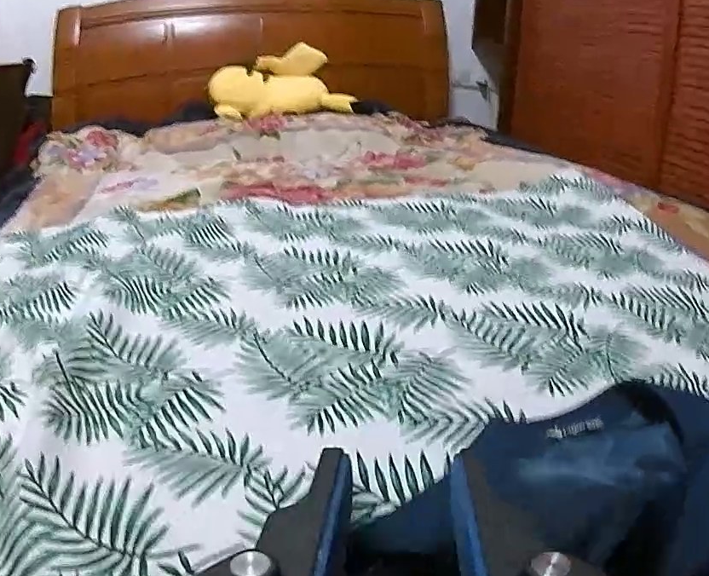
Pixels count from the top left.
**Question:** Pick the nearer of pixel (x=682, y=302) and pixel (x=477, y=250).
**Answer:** pixel (x=682, y=302)

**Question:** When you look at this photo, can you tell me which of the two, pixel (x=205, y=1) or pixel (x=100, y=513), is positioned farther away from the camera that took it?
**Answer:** pixel (x=205, y=1)

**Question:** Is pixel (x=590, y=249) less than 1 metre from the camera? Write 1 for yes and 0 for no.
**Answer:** 1

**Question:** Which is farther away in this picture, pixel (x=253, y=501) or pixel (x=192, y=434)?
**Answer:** pixel (x=192, y=434)

